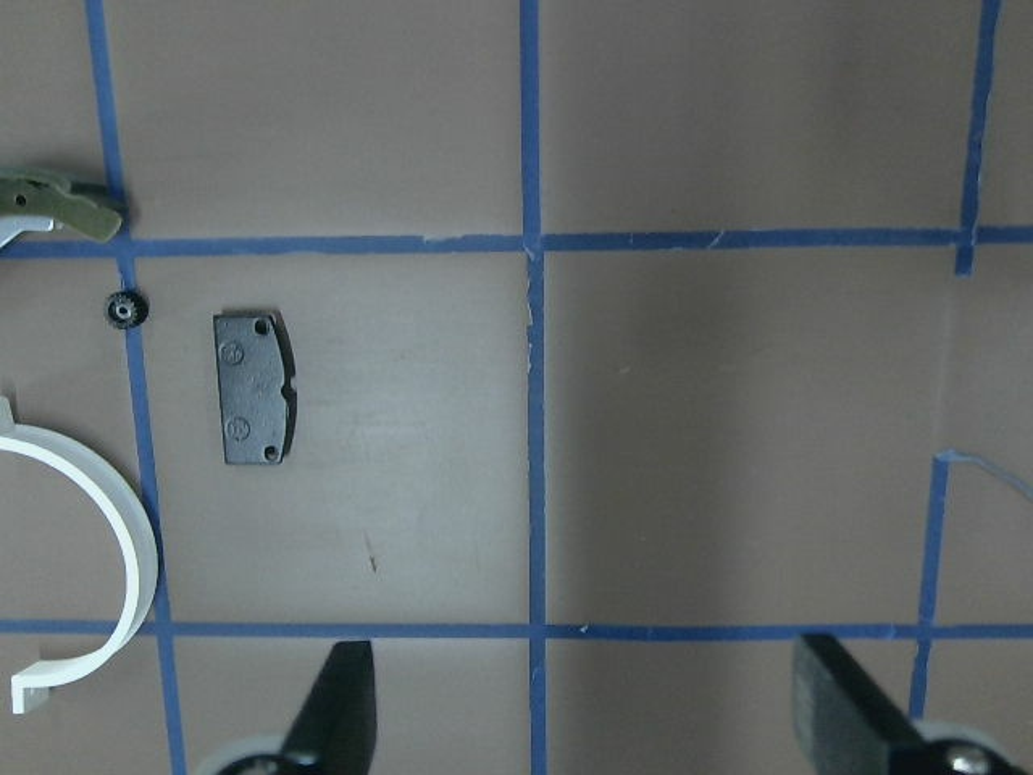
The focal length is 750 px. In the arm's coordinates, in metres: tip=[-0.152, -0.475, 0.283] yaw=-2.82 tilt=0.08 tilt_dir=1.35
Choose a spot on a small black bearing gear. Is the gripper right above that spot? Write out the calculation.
Small black bearing gear: pixel (126, 307)
Where the gripper would land: (561, 402)
Gap right in the image ~ -0.252 m
Gap up in the image ~ 0.059 m
Image right, in the arm's axes = (cos(yaw), sin(yaw)) = (cos(-2.82), sin(-2.82)) = (-0.949, -0.316)
Image up, in the arm's axes = (-sin(yaw), cos(yaw)) = (0.316, -0.949)
Move = gap right * image right + gap up * image up = -0.252 * (-0.949, -0.316) + 0.059 * (0.316, -0.949) = (0.258, 0.024) m
Goal = tip + move = (-0.152, -0.475) + (0.258, 0.024) = (0.106, -0.451) m
Length of the move = sqrt(0.258**2 + 0.024**2) = 0.259 m
Lined up (within 0.02 m)? 0.259 >= 0.02, so no
